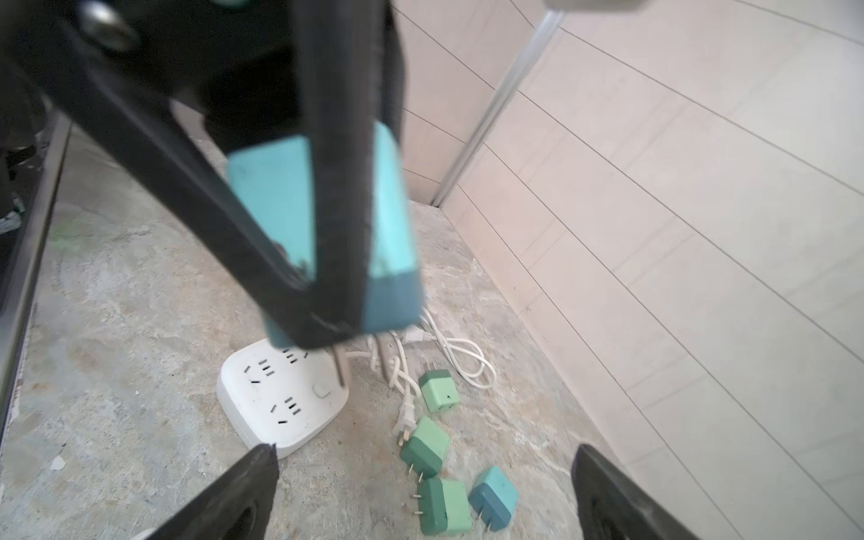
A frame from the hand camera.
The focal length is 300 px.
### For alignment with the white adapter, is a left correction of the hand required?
Yes.

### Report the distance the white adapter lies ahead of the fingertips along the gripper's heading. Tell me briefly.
About 0.144m.

